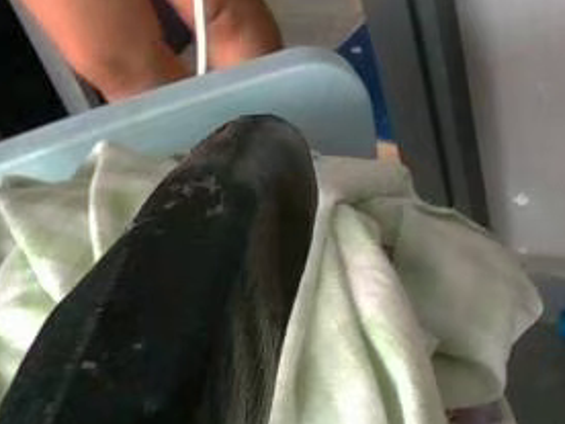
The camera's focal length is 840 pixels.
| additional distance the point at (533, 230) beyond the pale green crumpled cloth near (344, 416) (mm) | 758 |
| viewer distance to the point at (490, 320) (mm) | 309 |
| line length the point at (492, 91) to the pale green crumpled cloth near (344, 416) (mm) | 709 |
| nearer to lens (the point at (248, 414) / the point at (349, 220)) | point at (248, 414) |
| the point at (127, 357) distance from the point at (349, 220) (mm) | 198 |
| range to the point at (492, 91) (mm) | 884 |
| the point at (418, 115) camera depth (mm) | 871 |
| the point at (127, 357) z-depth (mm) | 65 |
